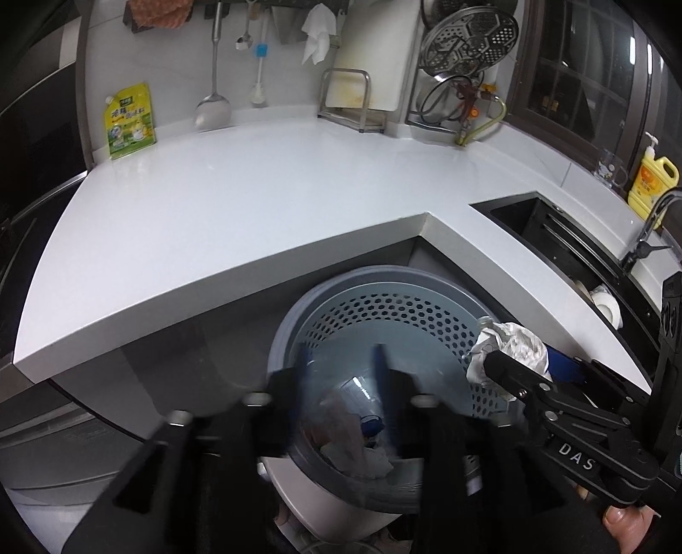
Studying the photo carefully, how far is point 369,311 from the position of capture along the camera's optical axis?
34.7 cm

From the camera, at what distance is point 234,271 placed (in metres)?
0.193

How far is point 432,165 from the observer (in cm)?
45.5

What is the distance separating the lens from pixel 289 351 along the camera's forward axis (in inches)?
9.25

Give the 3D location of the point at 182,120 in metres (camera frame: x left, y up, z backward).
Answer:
(0.407, 0.422, -0.478)

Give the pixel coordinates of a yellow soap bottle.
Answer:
(650,183)

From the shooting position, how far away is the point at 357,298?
1.050ft

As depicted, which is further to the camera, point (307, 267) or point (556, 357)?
point (307, 267)

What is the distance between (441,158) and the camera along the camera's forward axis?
51.7cm

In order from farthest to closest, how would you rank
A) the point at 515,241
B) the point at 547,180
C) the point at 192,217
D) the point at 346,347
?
the point at 547,180 → the point at 346,347 → the point at 515,241 → the point at 192,217

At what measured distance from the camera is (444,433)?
6.5 cm

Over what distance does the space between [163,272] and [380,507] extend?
0.246m

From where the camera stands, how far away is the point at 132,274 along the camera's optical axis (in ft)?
0.553

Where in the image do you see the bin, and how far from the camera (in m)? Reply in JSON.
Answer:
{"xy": [383, 290], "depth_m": 0.325}

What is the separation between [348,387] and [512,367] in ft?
1.128

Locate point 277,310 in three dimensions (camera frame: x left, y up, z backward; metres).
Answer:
(0.069, -0.026, -0.276)

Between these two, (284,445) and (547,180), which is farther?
(547,180)

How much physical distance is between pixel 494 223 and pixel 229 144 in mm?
490

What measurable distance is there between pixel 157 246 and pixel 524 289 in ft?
1.195

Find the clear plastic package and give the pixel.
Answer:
(353, 391)
